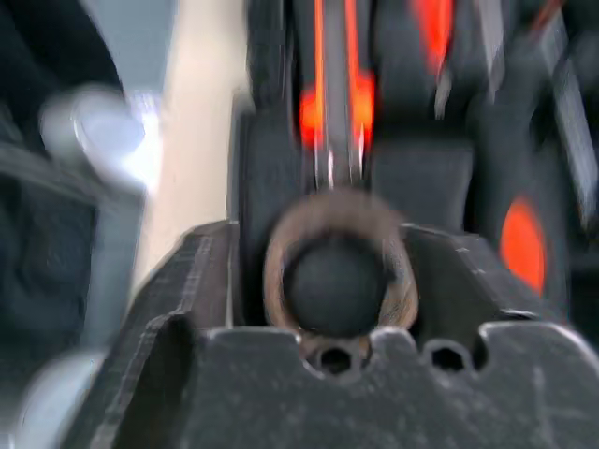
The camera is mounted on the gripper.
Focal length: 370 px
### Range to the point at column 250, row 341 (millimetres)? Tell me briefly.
The depth of the point at column 250, row 341 is 56mm.

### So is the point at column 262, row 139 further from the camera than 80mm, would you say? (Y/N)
Y

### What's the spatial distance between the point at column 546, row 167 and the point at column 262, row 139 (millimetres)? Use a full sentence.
Between the point at column 546, row 167 and the point at column 262, row 139, the distance is 98mm.

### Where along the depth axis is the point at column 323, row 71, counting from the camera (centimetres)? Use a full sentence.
The z-distance from the camera to the point at column 323, row 71 is 14.1cm.

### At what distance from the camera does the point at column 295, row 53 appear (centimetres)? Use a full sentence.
From the viewpoint of this photo, the point at column 295, row 53 is 14.6cm away.

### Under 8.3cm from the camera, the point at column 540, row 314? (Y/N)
Y

